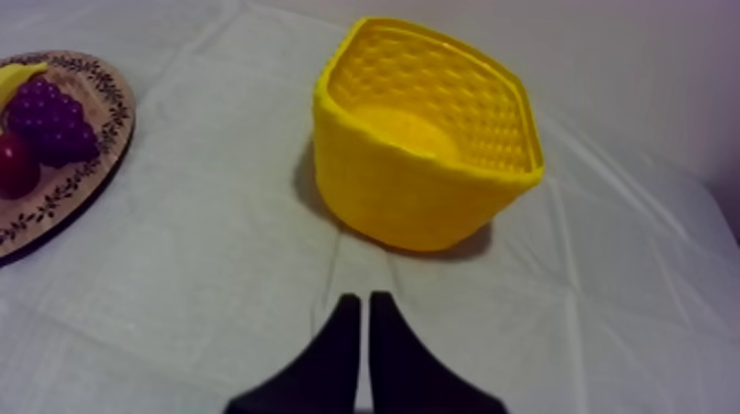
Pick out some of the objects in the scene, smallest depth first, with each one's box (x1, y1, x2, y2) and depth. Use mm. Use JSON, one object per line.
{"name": "purple grape bunch", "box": [7, 77, 99, 168], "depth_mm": 264}
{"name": "brown decorated plate", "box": [0, 51, 135, 264], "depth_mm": 339}
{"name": "yellow basket", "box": [313, 18, 544, 251], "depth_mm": 453}

